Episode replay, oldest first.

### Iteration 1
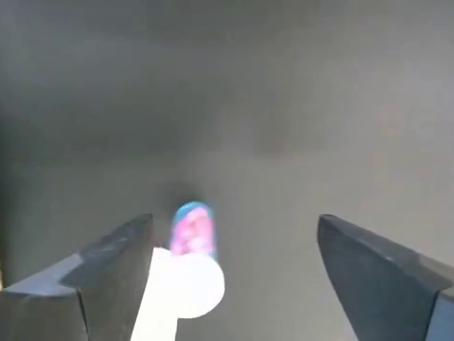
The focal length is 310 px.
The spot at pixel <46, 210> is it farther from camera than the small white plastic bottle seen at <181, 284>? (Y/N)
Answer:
Y
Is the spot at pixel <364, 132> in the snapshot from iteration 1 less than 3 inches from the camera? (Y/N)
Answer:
N

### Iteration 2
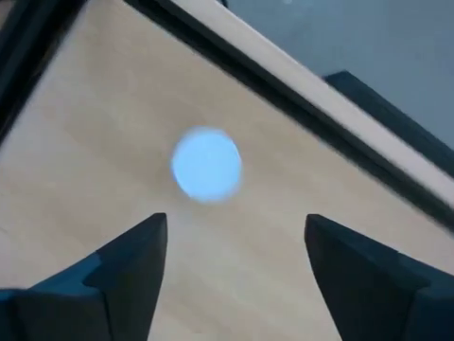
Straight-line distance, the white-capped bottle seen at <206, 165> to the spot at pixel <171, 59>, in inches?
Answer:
3 inches
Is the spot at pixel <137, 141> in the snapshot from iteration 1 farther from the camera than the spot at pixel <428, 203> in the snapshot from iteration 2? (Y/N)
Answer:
N
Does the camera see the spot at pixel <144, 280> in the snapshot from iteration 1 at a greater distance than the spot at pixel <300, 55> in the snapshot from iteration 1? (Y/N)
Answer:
N
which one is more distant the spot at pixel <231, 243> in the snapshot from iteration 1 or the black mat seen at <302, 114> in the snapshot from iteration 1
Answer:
the spot at pixel <231, 243> in the snapshot from iteration 1
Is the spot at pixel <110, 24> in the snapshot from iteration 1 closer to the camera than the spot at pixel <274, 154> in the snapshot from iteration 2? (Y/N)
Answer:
Y
